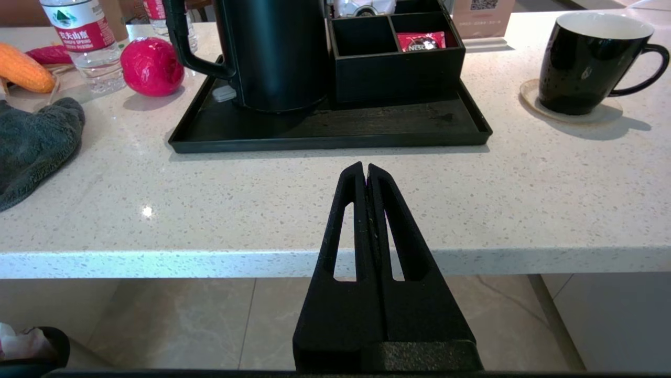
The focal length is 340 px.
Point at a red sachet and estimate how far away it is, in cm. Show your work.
Pixel: (415, 41)
Endpoints: (399, 42), (445, 39)
Span in pixels = sqrt((445 - 399)^2 + (42 - 39)^2) = 46 px
Real span ≈ 6.3 cm
Distance from the camera = focal length * real span / span in pixels = 340 * 6.3 / 46 = 46.6 cm
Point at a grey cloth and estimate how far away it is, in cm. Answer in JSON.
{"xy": [40, 135], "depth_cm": 37.3}
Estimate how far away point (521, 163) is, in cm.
35.7
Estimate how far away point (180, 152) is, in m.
0.386
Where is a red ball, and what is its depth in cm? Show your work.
Pixel: (152, 67)
Endpoints: (146, 38), (158, 96)
Span in pixels = sqrt((158 - 146)^2 + (96 - 38)^2) = 59 px
Real span ≈ 7.6 cm
Distance from the camera = focal length * real span / span in pixels = 340 * 7.6 / 59 = 43.8 cm
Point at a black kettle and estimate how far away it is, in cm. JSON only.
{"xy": [273, 67], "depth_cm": 39.7}
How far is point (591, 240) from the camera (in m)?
0.283
